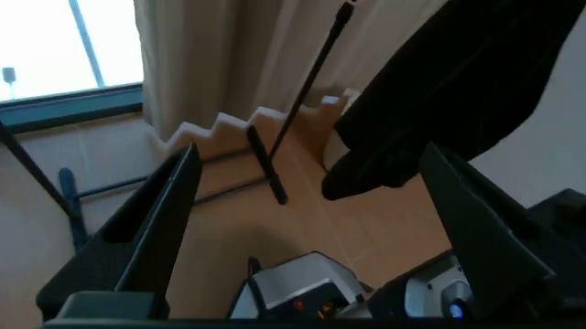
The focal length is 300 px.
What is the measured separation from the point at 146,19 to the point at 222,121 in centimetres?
72.2

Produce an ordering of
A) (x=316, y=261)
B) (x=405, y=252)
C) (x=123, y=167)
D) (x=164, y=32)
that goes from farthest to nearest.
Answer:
1. (x=405, y=252)
2. (x=123, y=167)
3. (x=316, y=261)
4. (x=164, y=32)

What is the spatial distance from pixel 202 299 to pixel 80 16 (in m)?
1.05

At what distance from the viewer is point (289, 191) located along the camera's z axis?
4.591 feet

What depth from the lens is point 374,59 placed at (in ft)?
5.01

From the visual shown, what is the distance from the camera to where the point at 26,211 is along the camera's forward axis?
1.04 metres

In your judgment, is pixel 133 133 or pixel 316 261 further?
pixel 133 133

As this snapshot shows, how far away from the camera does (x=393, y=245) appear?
1.43m

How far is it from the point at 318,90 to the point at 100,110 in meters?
0.99

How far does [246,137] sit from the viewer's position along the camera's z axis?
4.801 ft

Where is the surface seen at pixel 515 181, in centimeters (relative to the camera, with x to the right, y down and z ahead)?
(110.1, 8.0, 143.9)

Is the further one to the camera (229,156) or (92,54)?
(229,156)

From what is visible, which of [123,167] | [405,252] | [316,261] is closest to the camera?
[316,261]

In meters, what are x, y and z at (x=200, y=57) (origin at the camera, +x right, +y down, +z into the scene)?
(-0.298, -0.363, 1.000)

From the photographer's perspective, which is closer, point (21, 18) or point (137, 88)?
point (21, 18)

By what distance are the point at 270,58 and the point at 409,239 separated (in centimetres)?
107.9

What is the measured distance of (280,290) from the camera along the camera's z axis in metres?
0.92

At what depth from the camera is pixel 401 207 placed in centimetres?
155.2

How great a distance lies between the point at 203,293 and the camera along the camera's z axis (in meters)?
1.09

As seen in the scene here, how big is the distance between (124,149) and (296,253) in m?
0.84

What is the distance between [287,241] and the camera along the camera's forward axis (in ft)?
4.20

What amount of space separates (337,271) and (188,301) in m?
0.54

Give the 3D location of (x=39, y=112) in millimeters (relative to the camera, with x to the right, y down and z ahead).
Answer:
(-969, -203, 1149)
